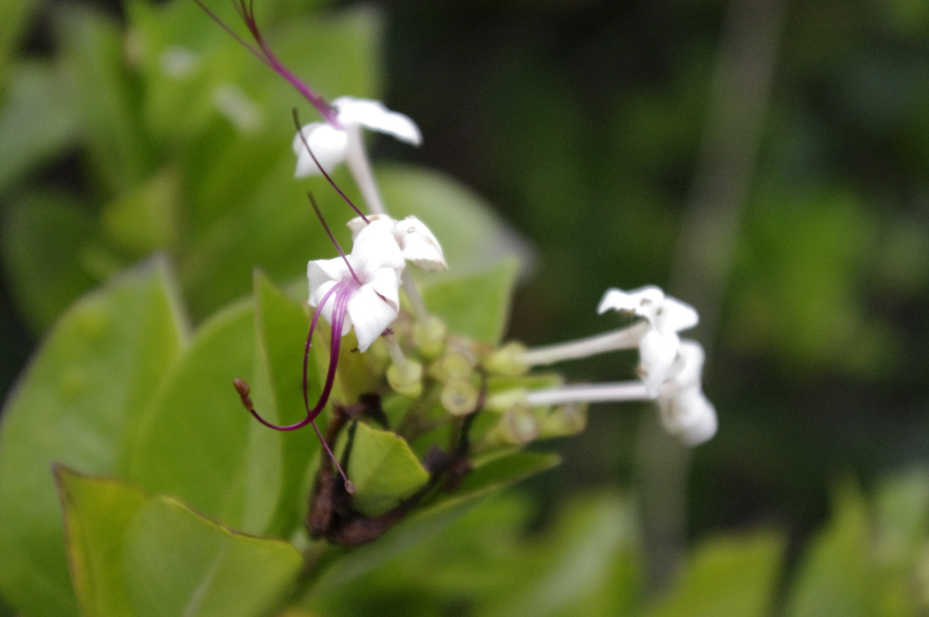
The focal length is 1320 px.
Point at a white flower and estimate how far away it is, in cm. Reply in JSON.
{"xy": [361, 290], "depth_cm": 19.9}
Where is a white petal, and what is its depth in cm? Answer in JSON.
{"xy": [377, 118], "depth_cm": 23.3}
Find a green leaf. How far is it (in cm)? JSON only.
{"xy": [283, 395], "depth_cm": 22.7}
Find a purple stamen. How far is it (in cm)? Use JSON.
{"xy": [330, 381], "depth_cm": 20.5}
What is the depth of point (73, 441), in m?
0.264
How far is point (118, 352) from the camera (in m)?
0.267
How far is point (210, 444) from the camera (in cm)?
25.3
